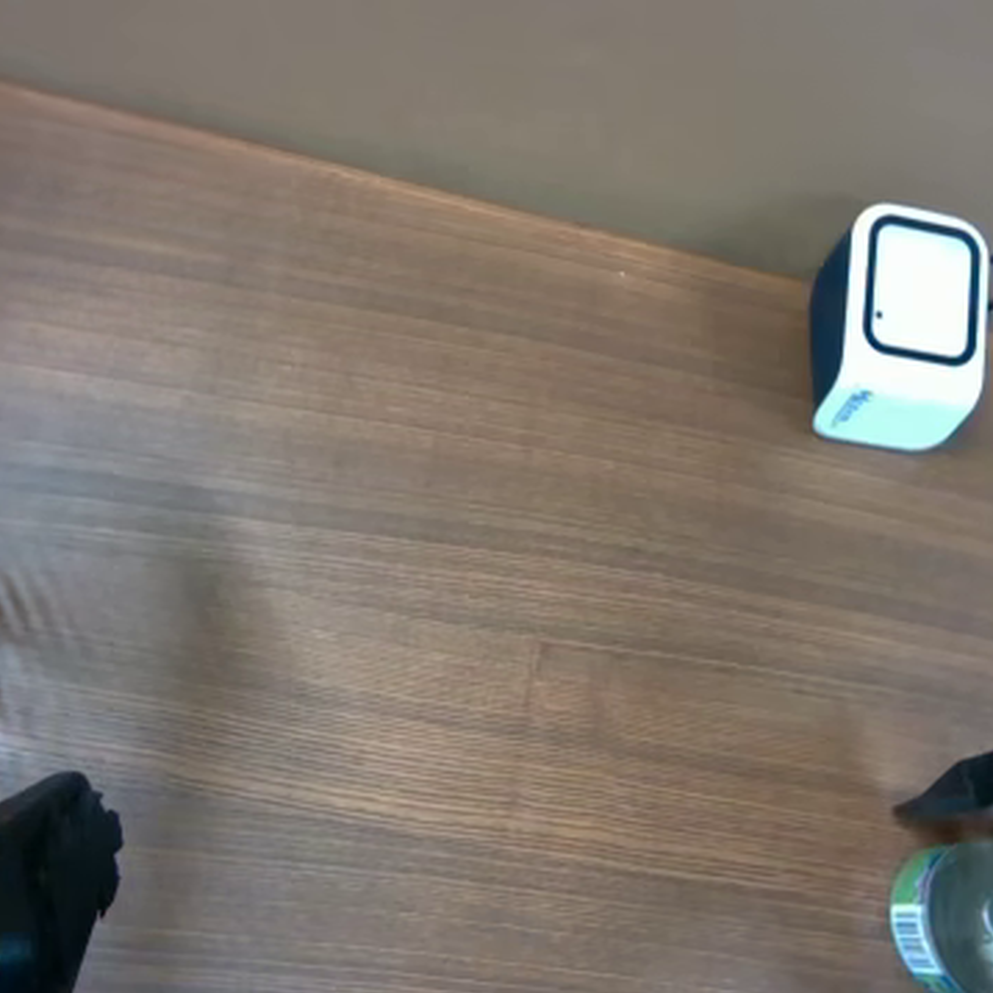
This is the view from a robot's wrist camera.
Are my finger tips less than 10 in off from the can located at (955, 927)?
No
